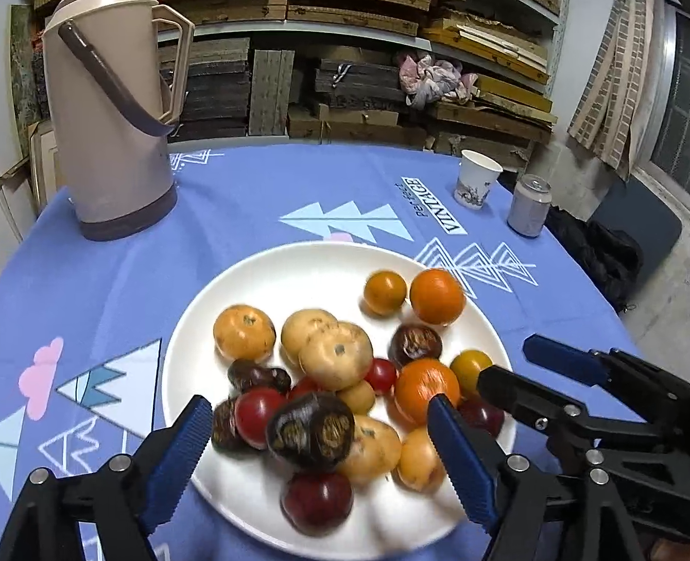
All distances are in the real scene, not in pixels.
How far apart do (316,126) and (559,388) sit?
1.294 meters

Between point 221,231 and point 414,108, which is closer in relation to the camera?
point 221,231

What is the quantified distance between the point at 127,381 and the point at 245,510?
145 millimetres

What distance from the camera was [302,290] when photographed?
281 mm

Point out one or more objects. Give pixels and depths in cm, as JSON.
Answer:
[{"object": "tan fruit", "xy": [336, 356], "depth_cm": 18.0}, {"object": "white plate", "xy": [237, 293], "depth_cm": 25.2}]

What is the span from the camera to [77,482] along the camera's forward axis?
0.164 ft

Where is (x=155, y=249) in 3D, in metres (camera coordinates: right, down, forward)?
(-0.218, -0.041, 0.319)

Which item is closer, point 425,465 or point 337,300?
point 425,465

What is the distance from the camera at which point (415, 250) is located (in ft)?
1.237

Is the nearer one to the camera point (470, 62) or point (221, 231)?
point (221, 231)

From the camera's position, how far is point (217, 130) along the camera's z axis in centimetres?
116.2

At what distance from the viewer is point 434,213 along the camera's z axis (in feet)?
1.502

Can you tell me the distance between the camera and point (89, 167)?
26.2cm

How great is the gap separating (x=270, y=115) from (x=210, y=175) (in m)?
0.923

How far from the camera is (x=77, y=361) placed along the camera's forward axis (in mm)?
198

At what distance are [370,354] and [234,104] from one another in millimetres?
1289

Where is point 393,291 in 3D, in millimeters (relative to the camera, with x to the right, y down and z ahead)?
(39, 8, 257)

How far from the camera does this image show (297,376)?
223 mm
